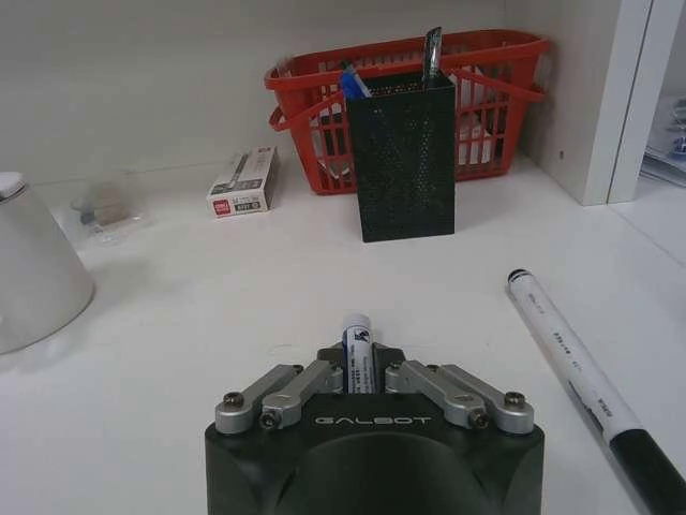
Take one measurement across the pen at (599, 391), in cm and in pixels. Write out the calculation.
True span: about 1.4 cm
Edges: (581, 404), (611, 384)
Span in the image = sqrt((611 - 581)^2 + (404 - 384)^2) = 36 px
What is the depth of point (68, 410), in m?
0.220
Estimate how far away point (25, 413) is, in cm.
22.2
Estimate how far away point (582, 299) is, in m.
0.239
